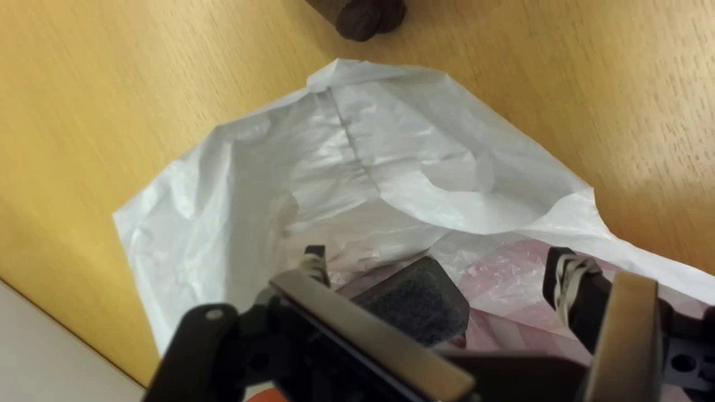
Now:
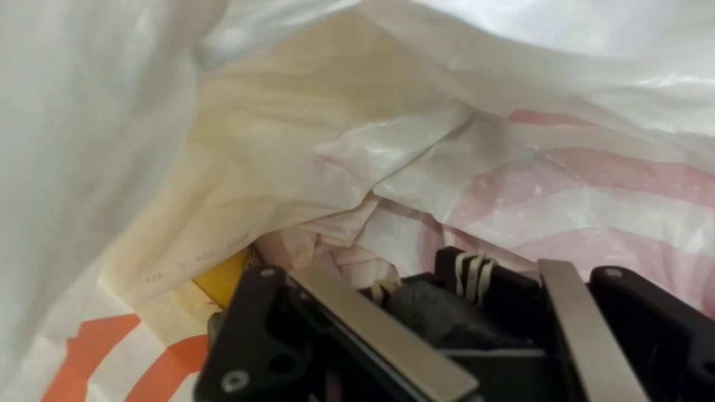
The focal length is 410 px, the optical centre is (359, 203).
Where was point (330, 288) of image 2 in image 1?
on the gripper
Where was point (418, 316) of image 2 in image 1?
on the gripper
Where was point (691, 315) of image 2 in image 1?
on the gripper
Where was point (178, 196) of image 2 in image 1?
hidden
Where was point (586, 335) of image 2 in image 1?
on the gripper
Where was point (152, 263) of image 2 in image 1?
hidden
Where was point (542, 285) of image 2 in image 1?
on the gripper
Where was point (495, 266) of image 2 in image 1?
on the gripper
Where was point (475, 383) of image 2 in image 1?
on the gripper
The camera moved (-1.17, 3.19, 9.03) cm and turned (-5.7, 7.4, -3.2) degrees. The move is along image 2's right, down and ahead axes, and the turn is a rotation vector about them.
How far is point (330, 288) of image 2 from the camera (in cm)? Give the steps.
Match in image 1: it moves with the camera, so can't triangulate
Depth by eye ≈ 11.5 cm
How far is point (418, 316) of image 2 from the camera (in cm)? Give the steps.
Match in image 1: it moves with the camera, so can't triangulate
Depth by eye ≈ 10.1 cm
